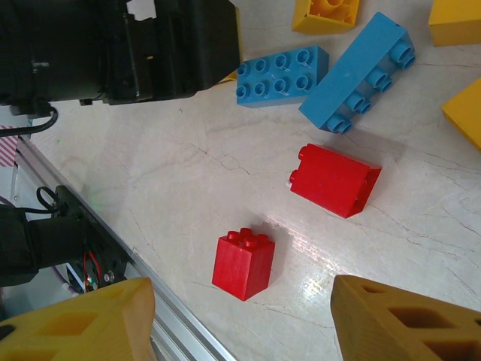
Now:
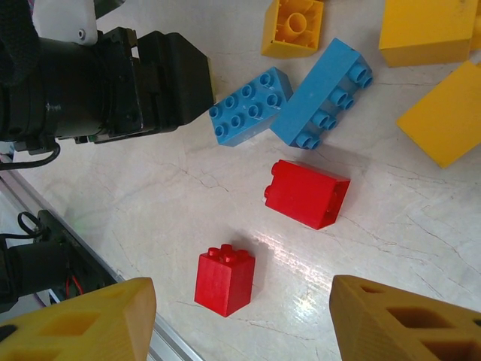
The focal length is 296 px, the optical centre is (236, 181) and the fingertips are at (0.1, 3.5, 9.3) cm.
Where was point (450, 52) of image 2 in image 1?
out of view
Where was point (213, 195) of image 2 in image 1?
[233, 177]
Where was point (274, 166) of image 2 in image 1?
[302, 150]
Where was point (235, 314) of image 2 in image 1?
[252, 298]
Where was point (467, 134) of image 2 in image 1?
out of view
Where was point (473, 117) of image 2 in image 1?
out of view
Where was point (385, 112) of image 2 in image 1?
[426, 96]
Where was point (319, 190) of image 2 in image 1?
[348, 177]
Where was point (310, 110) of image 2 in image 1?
[344, 91]
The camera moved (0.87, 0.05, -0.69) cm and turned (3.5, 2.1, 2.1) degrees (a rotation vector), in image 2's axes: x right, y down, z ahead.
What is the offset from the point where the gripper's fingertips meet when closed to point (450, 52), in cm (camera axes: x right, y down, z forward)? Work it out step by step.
In image 1: out of view, so can't triangulate
Estimated depth ≈ 14.6 cm
Right of the camera = (x − centre x) × depth ÷ focal length = (450 − 236) × 14.6 ÷ 296 = 10.6 cm
Down from the camera = (y − centre y) × depth ÷ focal length = (52 − 181) × 14.6 ÷ 296 = -6.4 cm
Offset = (right, down, depth) − fingertips = (10.6, -6.4, 14.6) − (0.1, 3.5, 9.3) = (10.5, -9.9, 5.3) cm
Between the fingers? no
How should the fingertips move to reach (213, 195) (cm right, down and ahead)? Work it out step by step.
In image 1: (233, 177)
Lens distortion: small
With the camera's turn undone = (233, 177) rotated by (-3.5, -2.1, -2.1) degrees = (222, 195)
Parallax in x = 222 − 213 = 9 px, too small to triangulate
Estimated depth ≈ 26.0 cm
Right of the camera = (x − centre x) × depth ÷ focal length = (213 − 236) × 26.0 ÷ 296 = -2.0 cm
Down from the camera = (y − centre y) × depth ÷ focal length = (195 − 181) × 26.0 ÷ 296 = 1.2 cm
Offset = (right, down, depth) − fingertips = (-2.0, 1.2, 26.0) − (0.1, 3.5, 9.3) = (-2.1, -2.3, 16.7) cm
Between the fingers? no
